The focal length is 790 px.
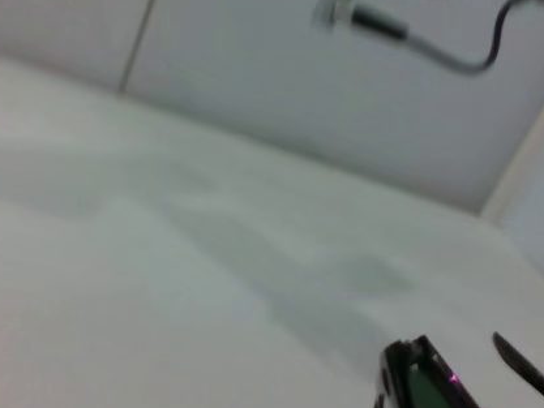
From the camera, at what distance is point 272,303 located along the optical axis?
0.455 m

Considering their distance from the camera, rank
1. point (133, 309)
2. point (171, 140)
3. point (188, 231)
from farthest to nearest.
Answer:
1. point (171, 140)
2. point (188, 231)
3. point (133, 309)

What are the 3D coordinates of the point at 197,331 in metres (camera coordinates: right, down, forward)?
(-0.038, 0.065, 0.399)

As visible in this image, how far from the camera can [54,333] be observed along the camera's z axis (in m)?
0.354

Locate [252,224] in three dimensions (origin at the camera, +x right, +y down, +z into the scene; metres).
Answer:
(-0.013, 0.014, 0.542)

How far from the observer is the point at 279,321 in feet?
1.444

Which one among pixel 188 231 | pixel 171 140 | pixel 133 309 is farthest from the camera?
pixel 171 140

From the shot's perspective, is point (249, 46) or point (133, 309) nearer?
point (133, 309)

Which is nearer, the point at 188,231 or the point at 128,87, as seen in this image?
the point at 188,231

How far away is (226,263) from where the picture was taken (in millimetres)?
476

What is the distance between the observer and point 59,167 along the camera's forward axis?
0.505 m

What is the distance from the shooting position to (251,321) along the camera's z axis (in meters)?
0.428

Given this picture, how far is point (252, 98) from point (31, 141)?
0.230m

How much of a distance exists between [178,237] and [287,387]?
0.438ft

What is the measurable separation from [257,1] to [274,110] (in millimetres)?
97

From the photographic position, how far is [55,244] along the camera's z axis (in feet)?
1.377

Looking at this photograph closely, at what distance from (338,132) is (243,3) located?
14.8 cm

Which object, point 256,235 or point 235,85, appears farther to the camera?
point 235,85

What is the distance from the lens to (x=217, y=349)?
392mm

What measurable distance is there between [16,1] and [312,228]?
0.979 ft

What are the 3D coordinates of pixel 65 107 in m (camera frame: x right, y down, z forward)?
(-0.157, -0.074, 0.603)

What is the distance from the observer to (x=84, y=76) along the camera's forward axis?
2.181 ft

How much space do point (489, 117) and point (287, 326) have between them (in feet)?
1.279
